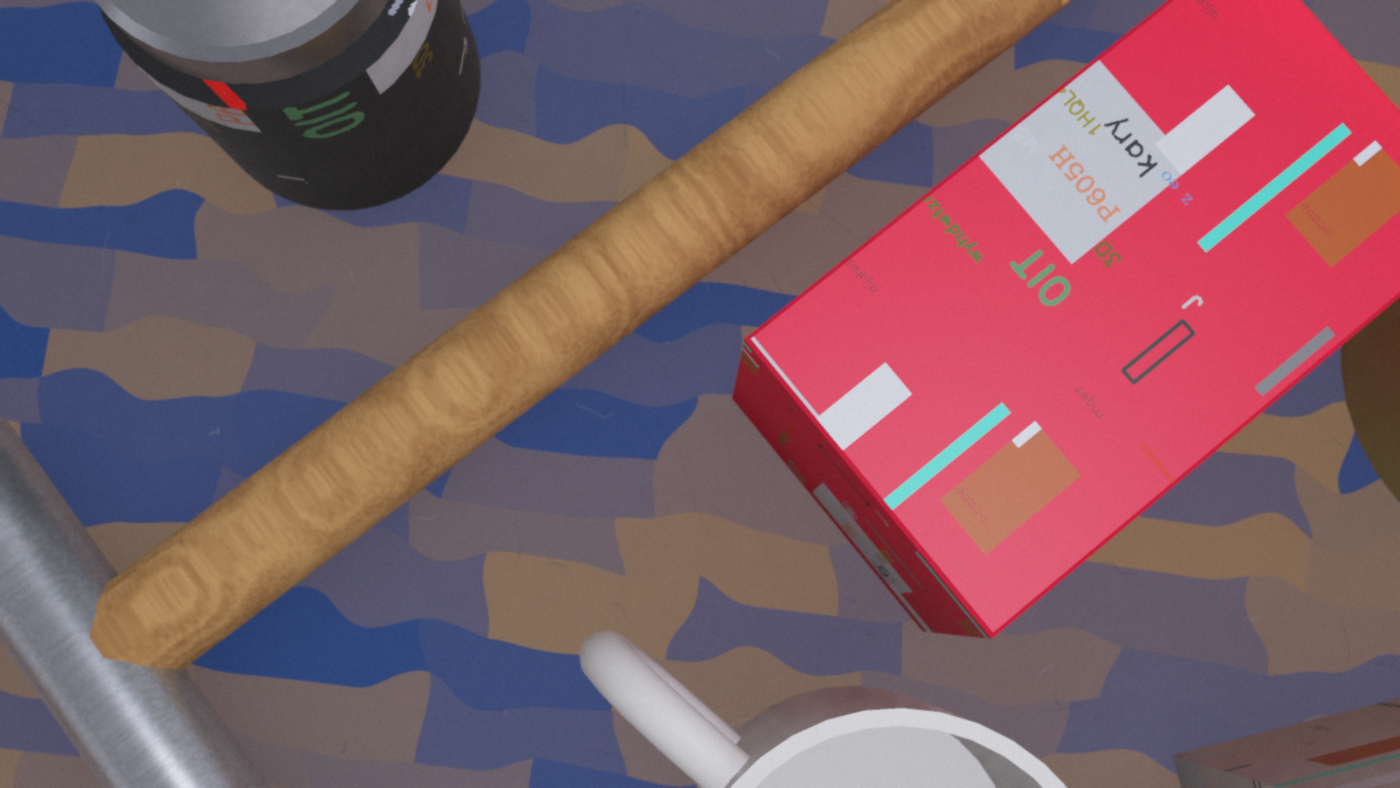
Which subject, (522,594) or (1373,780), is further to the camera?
(522,594)

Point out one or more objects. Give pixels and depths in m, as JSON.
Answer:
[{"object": "box", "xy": [1087, 307], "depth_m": 0.275}]

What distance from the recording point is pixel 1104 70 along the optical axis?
0.921 ft

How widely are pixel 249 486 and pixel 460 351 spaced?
5.3 centimetres

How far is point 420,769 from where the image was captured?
34.2 cm

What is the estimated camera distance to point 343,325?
35.6 centimetres

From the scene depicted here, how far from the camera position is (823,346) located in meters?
0.274

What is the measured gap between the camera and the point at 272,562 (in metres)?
0.325

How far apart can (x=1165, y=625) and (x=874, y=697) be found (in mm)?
85

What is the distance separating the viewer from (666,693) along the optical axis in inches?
10.98

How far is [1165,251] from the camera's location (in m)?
0.276

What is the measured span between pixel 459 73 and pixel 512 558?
107 mm

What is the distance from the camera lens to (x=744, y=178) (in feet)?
1.099

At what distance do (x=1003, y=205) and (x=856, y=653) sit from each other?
11.6 centimetres

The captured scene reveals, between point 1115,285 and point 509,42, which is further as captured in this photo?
point 509,42

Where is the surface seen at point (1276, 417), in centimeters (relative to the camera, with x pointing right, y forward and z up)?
(13.2, 35.4, -0.5)

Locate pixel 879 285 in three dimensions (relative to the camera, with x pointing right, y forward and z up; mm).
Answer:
(32, 275, 19)

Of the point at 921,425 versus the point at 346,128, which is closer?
the point at 921,425
